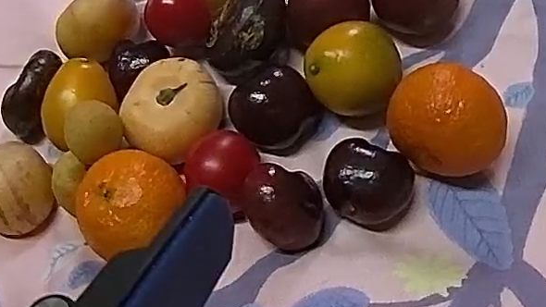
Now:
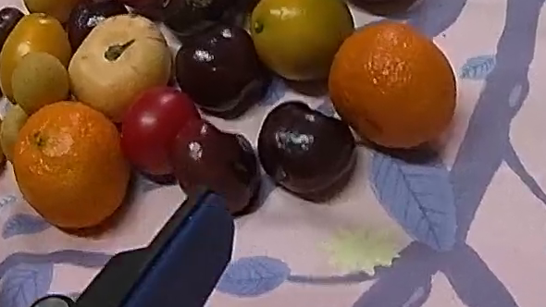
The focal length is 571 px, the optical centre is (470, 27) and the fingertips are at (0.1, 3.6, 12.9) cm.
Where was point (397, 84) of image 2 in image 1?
[459, 122]
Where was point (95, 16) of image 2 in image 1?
[138, 58]
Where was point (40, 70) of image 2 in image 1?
[94, 121]
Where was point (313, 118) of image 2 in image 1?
[373, 154]
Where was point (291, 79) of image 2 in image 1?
[344, 115]
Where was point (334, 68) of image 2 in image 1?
[393, 107]
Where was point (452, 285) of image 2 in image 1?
[520, 300]
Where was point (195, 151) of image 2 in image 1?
[268, 193]
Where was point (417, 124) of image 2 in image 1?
[475, 156]
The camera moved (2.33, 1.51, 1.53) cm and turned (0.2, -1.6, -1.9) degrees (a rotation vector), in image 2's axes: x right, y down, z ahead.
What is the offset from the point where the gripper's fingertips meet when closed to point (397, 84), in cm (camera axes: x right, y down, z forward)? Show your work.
Match in image 1: (459, 122)
Lens distortion: small
Corrected for the turn = (459, 122) rotated by (-0.2, 1.6, 1.9) degrees = (472, 124)
Parallax in x = 472 - 397 = 75 px
Pixels from centre = 472 - 470 = 2 px
Depth = (focal length × move right - pixels from centre × move ahead) / parallax = (571 × 2.33 - 2 × 1.53) / 75 = (1330.43 - 3.06) / 75 = 1327.37 / 75 = 17.7 cm
Right of the camera = (x - centre x) × depth / focal length = (397 - 470) × 17.7 / 571 = -2.3 cm
Down from the camera = (y - centre y) × depth / focal length = (84 - 27) × 17.7 / 571 = 1.8 cm
Offset = (right, down, depth) - fingertips = (-2.3, 1.8, 17.7) - (0.1, 3.6, 12.9) = (-2.4, -1.8, 4.8) cm
Is that point where the fingertips would close? no
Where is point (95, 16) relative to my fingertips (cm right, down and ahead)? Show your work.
Match in image 1: (138, 58)
Lens distortion: too large to triangulate
Depth by eye ≈ 21.6 cm
Right of the camera ≈ -16.8 cm
Down from the camera ≈ -0.5 cm
Offset = (right, down, depth) - fingertips = (-16.8, -0.5, 21.6) - (0.1, 3.6, 12.9) = (-16.9, -4.1, 8.7) cm
Is that point where the fingertips would close? no
